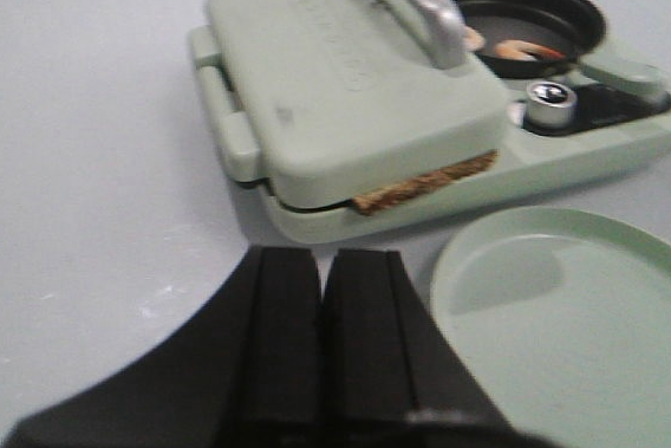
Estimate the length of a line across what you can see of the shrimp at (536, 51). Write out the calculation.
True size: about 5.7 cm
Edge pixels: (494, 48), (562, 53)
Apparent size = sqrt((562 - 494)^2 + (53 - 48)^2) = 68 px
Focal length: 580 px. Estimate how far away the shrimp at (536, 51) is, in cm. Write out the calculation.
Distance from the camera = focal length * true size / apparent size = 580 * 5.7 / 68 = 48.6 cm
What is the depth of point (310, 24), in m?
0.451
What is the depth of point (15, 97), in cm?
57.2
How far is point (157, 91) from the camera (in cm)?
57.7
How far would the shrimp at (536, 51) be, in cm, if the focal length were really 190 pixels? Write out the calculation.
Distance from the camera = focal length * true size / apparent size = 190 * 5.7 / 68 = 15.9 cm
